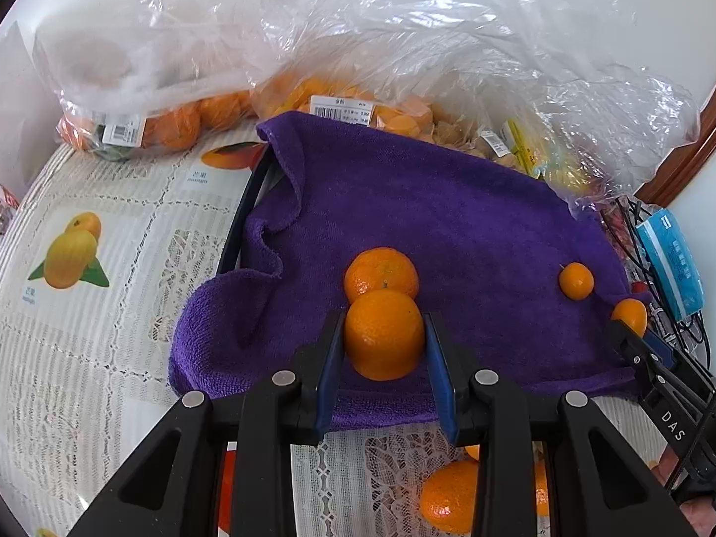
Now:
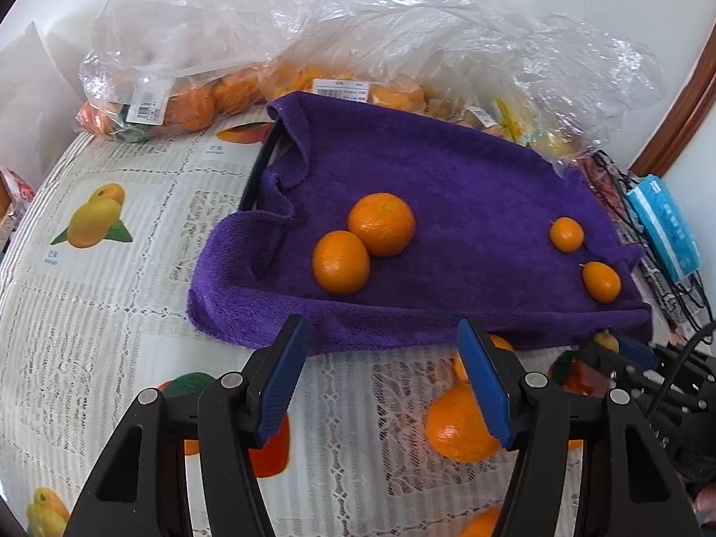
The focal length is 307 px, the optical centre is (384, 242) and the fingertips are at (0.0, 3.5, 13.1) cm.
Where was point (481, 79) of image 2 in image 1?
[496, 101]
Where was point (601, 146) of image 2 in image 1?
[623, 190]
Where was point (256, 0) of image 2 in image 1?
[243, 6]
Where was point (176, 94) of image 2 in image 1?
[155, 114]
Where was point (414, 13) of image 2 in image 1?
[429, 29]
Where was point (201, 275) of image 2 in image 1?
[181, 348]
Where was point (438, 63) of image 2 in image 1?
[452, 83]
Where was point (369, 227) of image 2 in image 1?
[367, 292]
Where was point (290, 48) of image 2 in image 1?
[282, 66]
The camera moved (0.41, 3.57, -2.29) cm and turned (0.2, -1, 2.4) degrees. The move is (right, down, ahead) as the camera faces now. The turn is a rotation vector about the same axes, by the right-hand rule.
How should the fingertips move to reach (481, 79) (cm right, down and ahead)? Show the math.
Same point in image 1: (496, 101)
Lens distortion: too large to triangulate
Depth ≈ 26.9 cm
Right of the camera ≈ 9.9 cm
Down from the camera ≈ -16.7 cm
From the fingertips = (right, down, depth) - fingertips = (9.9, -16.7, 26.9) - (0.0, 3.5, 13.1) = (9.9, -20.2, 13.8) cm
Between the fingers? no
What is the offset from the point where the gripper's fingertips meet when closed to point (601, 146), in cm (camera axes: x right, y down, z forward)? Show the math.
Same point in image 1: (623, 190)
Lens distortion: too large to triangulate
Depth ≈ 20.8 cm
Right of the camera ≈ 19.0 cm
Down from the camera ≈ -8.5 cm
From the fingertips = (right, down, depth) - fingertips = (19.0, -8.5, 20.8) - (0.0, 3.5, 13.1) = (19.0, -12.0, 7.7) cm
Between the fingers? no
